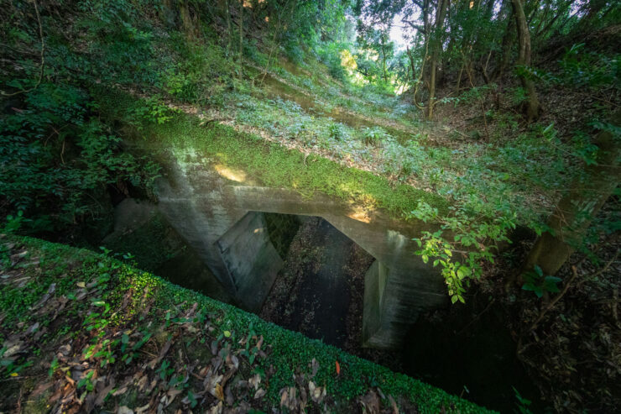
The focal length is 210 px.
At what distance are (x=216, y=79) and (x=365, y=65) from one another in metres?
18.2

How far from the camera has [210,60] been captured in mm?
5043

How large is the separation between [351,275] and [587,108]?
7894mm

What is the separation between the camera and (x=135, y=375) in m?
1.88

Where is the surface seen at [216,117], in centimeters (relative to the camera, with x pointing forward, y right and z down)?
(434, -196, -186)

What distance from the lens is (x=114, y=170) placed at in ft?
15.1

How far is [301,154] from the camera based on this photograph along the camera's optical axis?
4008mm

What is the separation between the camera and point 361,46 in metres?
15.8

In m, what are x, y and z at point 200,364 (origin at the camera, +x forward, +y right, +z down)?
(2.01, -1.07, 1.53)

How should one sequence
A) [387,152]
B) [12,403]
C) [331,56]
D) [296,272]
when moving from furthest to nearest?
[331,56]
[296,272]
[387,152]
[12,403]

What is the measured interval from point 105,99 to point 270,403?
593 centimetres

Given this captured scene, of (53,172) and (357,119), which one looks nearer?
(53,172)

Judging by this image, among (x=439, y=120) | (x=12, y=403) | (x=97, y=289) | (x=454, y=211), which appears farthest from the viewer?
(x=439, y=120)

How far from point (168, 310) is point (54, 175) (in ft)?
11.9

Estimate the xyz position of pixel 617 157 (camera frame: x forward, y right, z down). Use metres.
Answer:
(2.14, 3.17, -0.51)

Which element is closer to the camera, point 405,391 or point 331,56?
point 405,391

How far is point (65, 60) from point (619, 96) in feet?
37.0

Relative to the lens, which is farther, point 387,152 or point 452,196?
point 387,152

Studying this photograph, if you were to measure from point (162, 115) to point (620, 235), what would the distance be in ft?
25.3

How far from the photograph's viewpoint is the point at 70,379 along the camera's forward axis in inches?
69.6

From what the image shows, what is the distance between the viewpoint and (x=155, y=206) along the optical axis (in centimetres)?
509

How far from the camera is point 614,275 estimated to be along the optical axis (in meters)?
2.86

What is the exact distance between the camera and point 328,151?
4160mm
